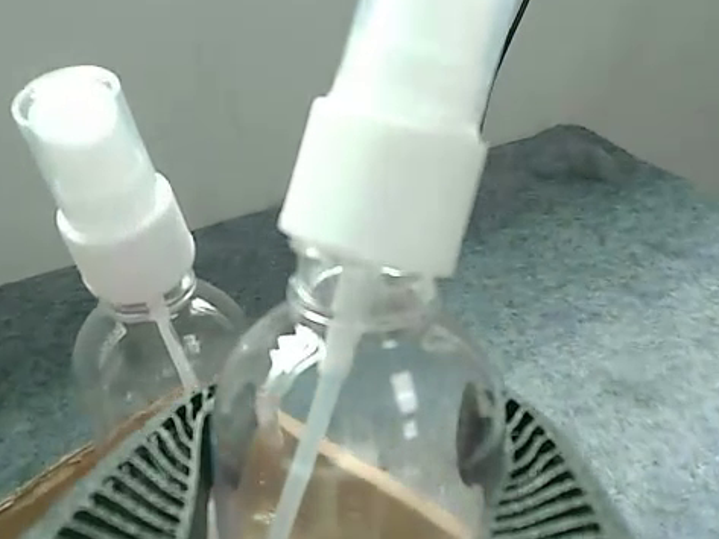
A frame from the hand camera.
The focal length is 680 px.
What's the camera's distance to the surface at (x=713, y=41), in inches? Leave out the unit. 20
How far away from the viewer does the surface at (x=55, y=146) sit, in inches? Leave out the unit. 4
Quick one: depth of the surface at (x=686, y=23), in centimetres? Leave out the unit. 50
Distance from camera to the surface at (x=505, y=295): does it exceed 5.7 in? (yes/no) Yes
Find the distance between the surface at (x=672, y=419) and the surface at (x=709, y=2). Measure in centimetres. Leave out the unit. 38
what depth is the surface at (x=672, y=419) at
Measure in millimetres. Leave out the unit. 247
